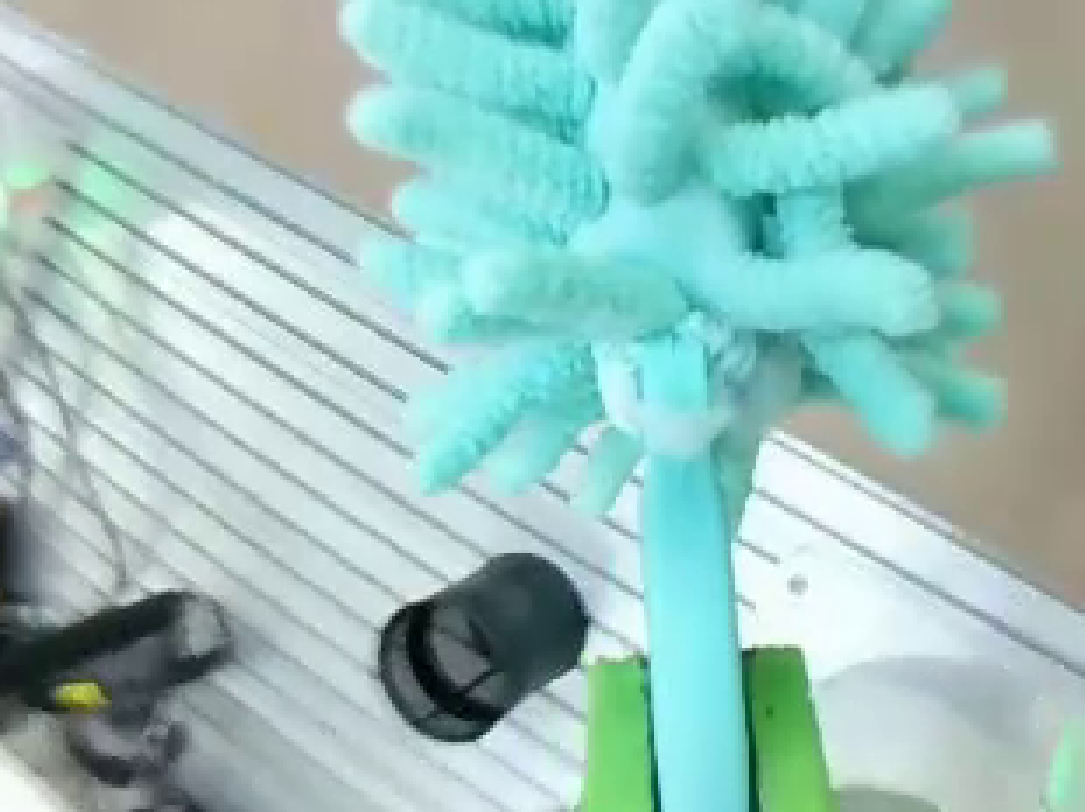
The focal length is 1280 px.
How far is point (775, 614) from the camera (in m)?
0.576
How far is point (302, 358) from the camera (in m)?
0.679
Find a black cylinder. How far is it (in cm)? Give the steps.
Location: (488, 642)
Opposite edges: (444, 593), (523, 697)
Apparent span = √((523 − 444)² + (697 − 593)²) = 131 px
Real span ≈ 6.2 cm
Distance from the camera = focal length × real span ÷ apparent span = 1280 × 6.2 ÷ 131 = 60.6 cm
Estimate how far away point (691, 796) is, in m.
0.117
